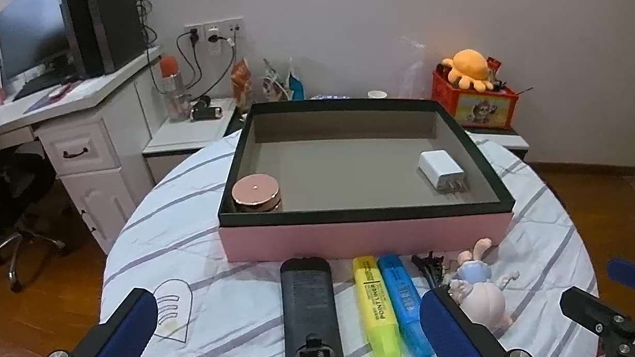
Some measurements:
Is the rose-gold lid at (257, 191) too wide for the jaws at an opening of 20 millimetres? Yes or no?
Yes.
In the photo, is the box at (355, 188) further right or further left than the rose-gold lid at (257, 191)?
Right.
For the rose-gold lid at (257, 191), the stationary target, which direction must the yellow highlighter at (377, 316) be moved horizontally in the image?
Left.
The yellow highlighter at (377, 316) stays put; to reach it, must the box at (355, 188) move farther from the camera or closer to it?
Closer.
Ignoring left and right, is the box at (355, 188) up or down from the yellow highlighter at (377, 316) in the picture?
Up.
